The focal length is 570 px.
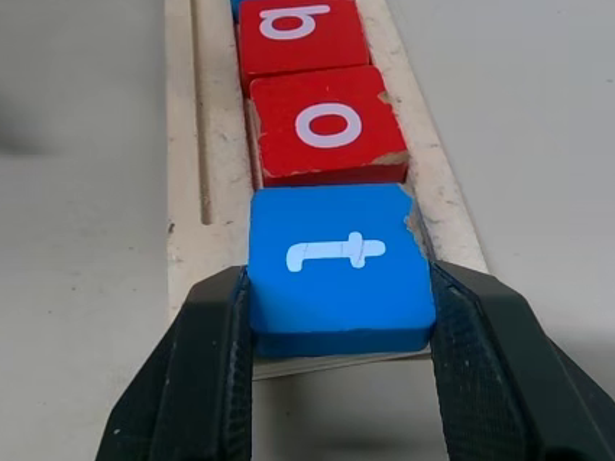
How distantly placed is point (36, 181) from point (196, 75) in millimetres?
46

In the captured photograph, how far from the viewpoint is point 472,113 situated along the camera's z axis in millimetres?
134

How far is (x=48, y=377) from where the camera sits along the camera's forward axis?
102 mm

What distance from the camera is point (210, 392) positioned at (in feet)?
0.212

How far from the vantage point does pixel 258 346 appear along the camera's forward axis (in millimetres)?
93

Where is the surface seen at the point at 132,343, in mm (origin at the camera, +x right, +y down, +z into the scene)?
(-33, 21, 106)

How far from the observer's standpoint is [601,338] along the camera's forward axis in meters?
0.105

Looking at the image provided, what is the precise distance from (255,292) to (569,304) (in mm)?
59

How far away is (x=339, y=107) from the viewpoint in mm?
124

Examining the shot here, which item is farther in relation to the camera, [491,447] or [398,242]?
[398,242]

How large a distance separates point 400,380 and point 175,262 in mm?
48

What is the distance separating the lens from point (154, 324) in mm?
108

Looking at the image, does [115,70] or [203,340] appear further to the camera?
[115,70]

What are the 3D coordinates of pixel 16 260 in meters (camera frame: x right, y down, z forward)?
(-0.060, 0.006, 0.115)

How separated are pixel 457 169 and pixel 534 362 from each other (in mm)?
65

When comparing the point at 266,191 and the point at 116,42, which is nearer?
the point at 266,191

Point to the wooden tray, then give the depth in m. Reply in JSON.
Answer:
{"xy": [191, 94], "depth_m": 0.137}

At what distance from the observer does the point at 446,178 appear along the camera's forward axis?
0.121 m
